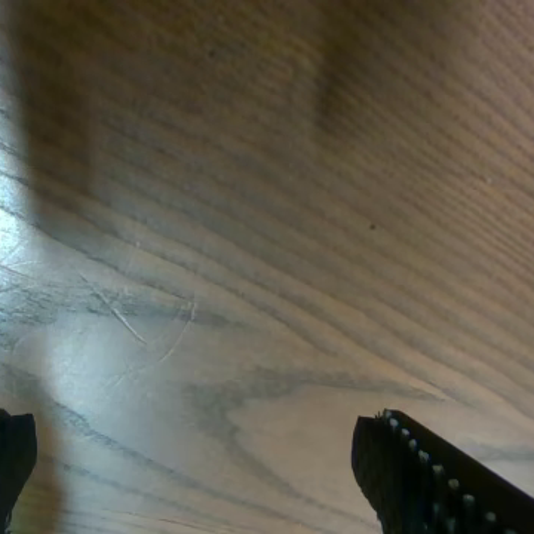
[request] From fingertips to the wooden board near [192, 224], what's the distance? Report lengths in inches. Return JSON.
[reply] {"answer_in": 2.7}
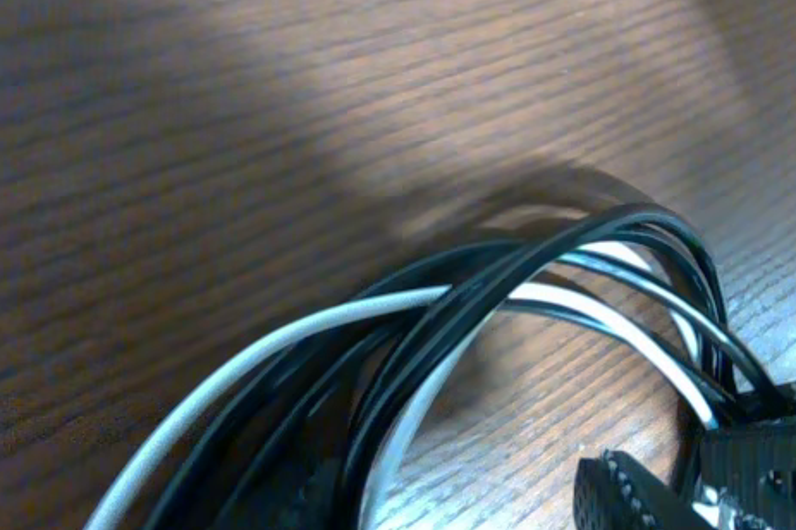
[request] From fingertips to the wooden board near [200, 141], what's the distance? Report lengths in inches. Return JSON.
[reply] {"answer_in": 2.7}
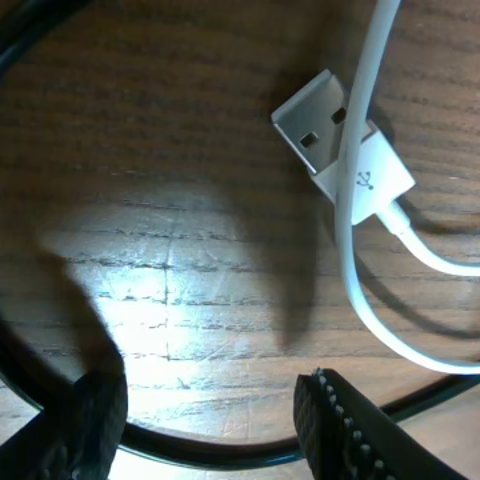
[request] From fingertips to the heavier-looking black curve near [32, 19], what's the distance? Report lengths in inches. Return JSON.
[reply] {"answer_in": 3.0}
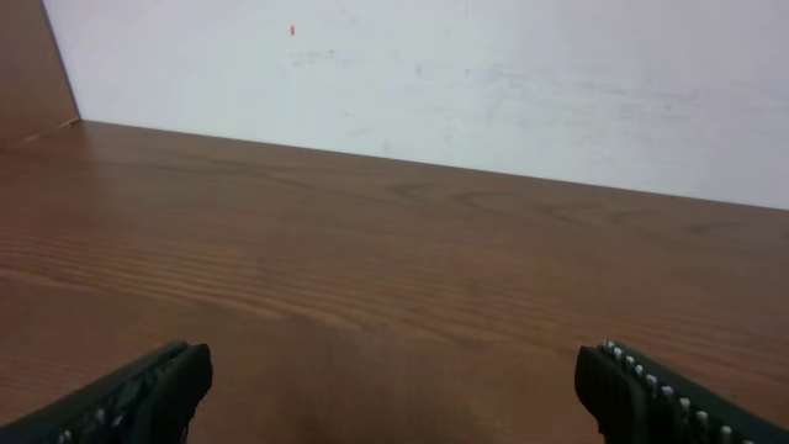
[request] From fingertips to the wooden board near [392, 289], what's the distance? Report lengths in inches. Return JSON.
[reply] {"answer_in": 10.6}
